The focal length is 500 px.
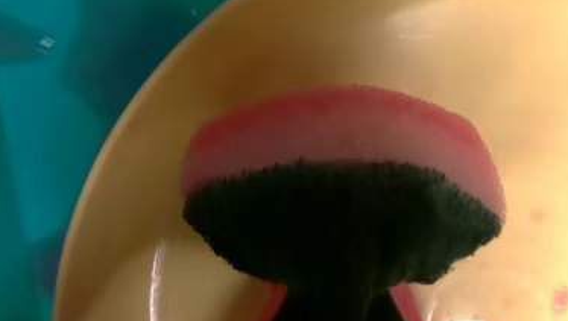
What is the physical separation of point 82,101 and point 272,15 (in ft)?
0.164

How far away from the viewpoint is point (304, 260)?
73 millimetres

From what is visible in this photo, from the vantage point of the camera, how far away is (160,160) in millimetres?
112

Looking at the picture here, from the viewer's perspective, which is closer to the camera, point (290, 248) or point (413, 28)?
point (290, 248)

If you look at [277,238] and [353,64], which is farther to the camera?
[353,64]

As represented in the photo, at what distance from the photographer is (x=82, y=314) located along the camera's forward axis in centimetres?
12.3

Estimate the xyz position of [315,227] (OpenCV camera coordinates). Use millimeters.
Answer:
(5, 9, 71)

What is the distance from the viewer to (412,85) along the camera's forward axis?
10.7 centimetres

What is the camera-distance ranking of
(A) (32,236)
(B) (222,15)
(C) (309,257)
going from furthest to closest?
(A) (32,236), (B) (222,15), (C) (309,257)

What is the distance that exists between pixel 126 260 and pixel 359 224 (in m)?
0.071

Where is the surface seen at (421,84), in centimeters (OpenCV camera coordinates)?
(3.1, -1.7, 10.7)

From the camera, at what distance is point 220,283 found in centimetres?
12.2

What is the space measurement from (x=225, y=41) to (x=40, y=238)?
0.224ft

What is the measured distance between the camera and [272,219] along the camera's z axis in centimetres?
7.3

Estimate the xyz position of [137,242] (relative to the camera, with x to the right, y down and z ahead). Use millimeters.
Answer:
(-33, 19, 120)

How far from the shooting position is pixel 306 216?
0.071m

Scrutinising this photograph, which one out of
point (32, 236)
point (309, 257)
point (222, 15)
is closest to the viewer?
point (309, 257)

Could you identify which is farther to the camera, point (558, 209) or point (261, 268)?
point (558, 209)

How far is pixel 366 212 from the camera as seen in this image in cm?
6.9

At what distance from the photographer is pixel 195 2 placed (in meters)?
0.111

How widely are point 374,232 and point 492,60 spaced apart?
5.8 cm

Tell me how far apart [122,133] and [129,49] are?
0.063ft

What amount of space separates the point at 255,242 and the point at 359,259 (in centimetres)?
1.6
